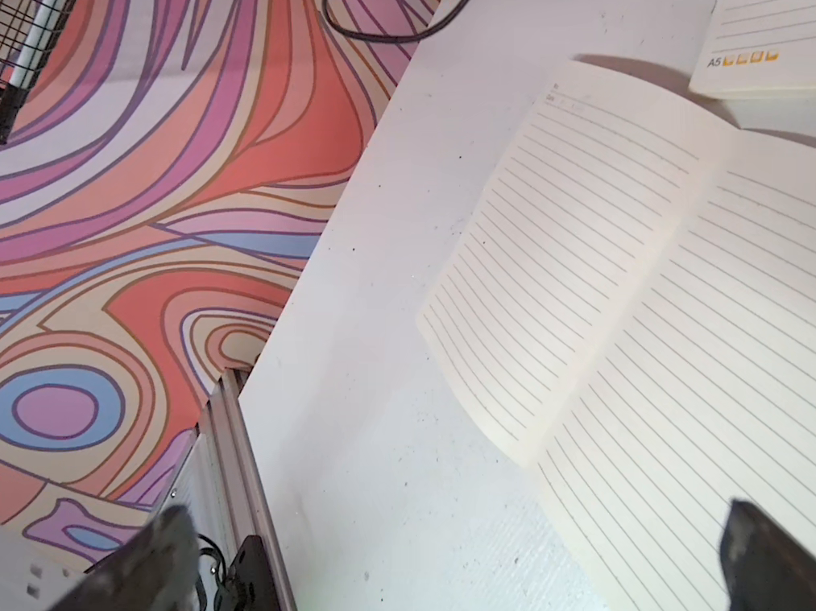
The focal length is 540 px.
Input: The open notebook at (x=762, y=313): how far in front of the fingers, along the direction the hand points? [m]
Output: 0.135
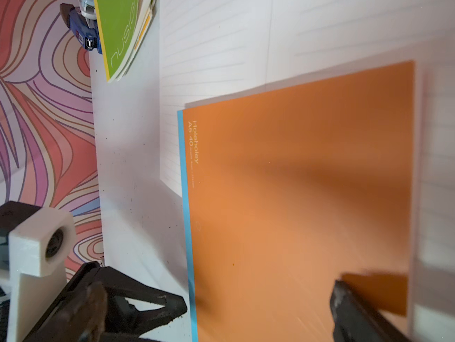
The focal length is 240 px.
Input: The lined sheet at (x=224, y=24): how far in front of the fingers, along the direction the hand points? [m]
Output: 0.106
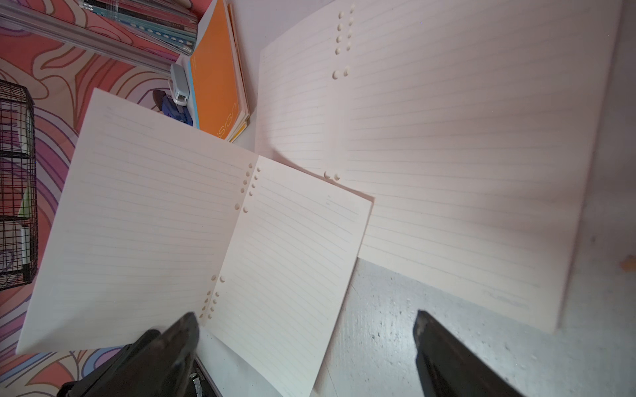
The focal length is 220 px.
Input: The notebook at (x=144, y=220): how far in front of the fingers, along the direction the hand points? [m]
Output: 0.119
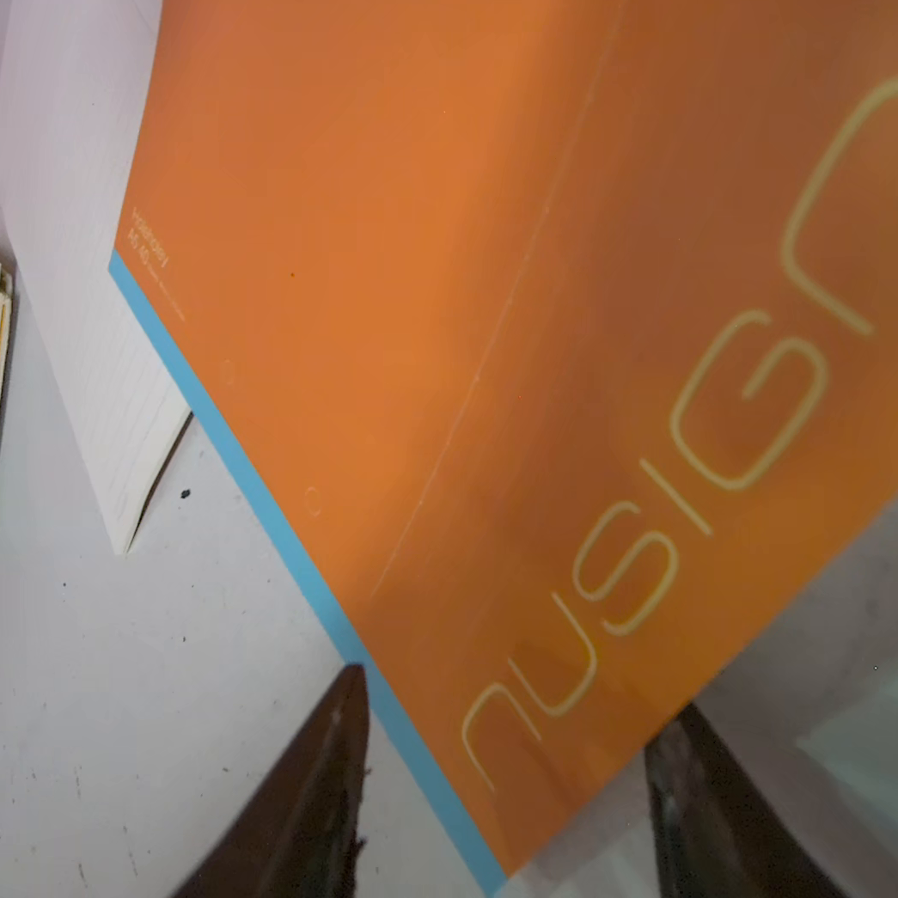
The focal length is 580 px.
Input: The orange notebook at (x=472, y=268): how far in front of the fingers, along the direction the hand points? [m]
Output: 0.041
